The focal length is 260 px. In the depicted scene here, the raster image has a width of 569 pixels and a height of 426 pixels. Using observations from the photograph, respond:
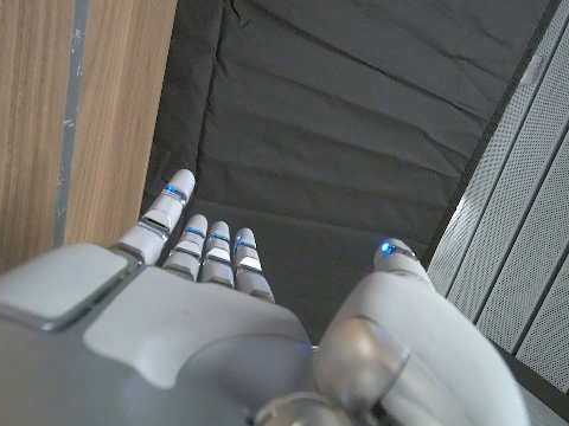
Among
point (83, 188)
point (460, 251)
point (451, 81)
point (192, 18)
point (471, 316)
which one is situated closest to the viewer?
point (83, 188)

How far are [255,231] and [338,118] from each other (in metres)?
0.33

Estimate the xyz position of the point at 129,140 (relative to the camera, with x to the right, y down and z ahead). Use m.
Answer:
(-0.212, -0.092, 0.349)

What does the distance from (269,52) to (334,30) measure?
0.515ft

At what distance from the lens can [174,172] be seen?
561 mm

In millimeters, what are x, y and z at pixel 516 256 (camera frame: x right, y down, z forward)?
(1073, 188, 1286)

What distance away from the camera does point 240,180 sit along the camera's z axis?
24.28 inches

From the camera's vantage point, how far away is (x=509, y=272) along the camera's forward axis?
1300mm

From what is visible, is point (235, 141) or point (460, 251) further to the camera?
point (460, 251)

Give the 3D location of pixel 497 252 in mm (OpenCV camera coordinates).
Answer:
(1048, 183, 1362)

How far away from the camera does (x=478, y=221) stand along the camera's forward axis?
1482 millimetres

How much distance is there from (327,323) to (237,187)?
1.655 feet

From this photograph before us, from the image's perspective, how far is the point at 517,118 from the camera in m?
1.41

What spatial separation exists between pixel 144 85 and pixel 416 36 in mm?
629

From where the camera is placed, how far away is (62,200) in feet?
0.73

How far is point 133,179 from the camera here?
397 millimetres

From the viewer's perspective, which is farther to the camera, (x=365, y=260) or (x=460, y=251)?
(x=460, y=251)

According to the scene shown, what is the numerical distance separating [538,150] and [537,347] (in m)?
0.81

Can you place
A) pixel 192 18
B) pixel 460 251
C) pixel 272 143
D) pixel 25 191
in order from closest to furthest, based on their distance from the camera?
pixel 25 191
pixel 192 18
pixel 272 143
pixel 460 251

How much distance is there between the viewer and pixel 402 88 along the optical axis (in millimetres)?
679

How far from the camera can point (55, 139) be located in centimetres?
19.7

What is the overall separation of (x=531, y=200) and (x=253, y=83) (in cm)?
140.8

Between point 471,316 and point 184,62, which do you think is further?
point 471,316
